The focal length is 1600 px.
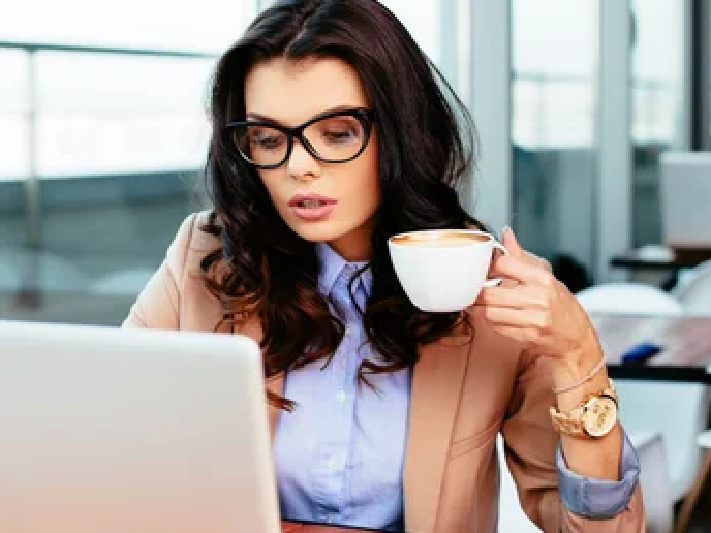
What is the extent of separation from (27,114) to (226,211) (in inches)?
67.3

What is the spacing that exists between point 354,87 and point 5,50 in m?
1.57

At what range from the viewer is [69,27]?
367 centimetres

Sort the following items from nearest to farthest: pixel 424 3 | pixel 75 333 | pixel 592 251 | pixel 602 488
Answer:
1. pixel 75 333
2. pixel 602 488
3. pixel 424 3
4. pixel 592 251

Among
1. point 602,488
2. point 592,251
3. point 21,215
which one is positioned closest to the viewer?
point 602,488

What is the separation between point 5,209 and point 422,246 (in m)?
2.09

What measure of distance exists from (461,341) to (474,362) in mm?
32

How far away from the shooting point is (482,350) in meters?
2.07

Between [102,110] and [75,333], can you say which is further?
[102,110]

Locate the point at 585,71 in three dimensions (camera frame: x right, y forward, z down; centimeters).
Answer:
(101, 710, -86)

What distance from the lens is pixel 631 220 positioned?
755 cm

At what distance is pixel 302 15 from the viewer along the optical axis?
6.82 ft

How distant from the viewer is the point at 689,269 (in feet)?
20.1

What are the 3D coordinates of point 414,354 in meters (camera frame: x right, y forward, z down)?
(0.08, 2.06, 0.11)

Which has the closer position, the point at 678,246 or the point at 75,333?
the point at 75,333

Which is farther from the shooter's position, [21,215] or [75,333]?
[21,215]

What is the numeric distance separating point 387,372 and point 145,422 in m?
0.82

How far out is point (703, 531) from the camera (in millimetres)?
4907

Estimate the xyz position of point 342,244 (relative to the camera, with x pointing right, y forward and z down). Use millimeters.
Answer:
(-18, 2182, -29)

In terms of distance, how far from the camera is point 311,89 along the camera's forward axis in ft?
6.61

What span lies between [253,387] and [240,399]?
16 mm

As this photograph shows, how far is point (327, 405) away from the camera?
2077 mm

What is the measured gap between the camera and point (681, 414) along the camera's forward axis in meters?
4.02
